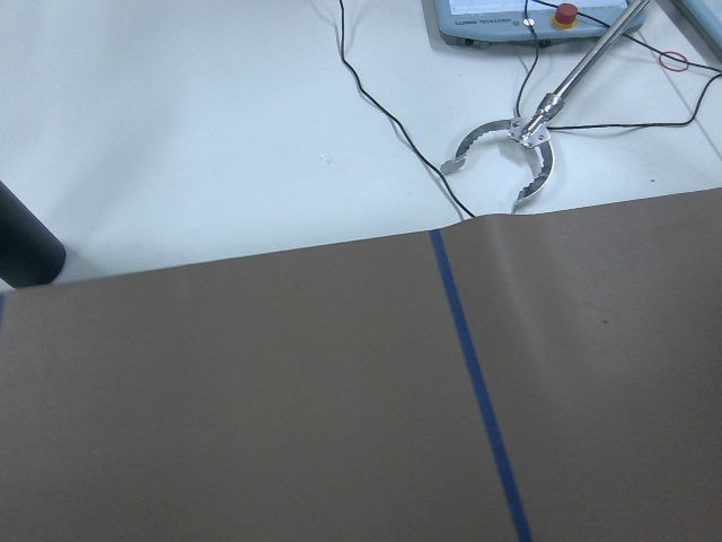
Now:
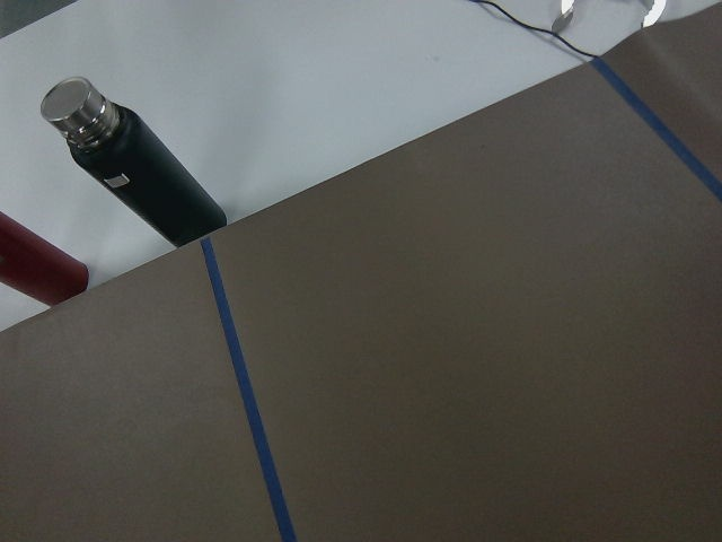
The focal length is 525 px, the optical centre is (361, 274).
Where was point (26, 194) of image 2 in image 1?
out of view
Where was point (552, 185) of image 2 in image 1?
[341, 350]
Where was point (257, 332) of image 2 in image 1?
[1, 417]
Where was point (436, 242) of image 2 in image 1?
[211, 375]
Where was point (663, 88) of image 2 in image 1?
[481, 283]
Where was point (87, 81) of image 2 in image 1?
out of view
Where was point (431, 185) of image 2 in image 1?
[234, 312]
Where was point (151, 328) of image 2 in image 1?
out of view
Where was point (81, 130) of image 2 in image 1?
out of view
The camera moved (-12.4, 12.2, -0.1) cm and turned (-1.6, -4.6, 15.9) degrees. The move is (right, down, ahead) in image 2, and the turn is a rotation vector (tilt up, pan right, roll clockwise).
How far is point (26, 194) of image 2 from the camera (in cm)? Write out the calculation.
In image 1: out of view, so can't triangulate
Estimated depth ≈ 73.8 cm
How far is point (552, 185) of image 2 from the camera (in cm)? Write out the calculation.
In image 1: (341, 350)
Lens distortion: small
Without the rotation = (341, 350) rotated by (1.6, 4.6, -15.9) degrees = (402, 332)
Shift in x = 402 − 552 = -150 px
Pixels from centre = 402 − 361 = 41 px
Depth = (focal length × move right − pixels from centre × move ahead) ÷ shift = (525 × (-12.4) − 41 × (-0.1)) ÷ (-150) = (-6510 − (-4.1)) ÷ (-150) = -6505.9 ÷ (-150) = 43.4 cm
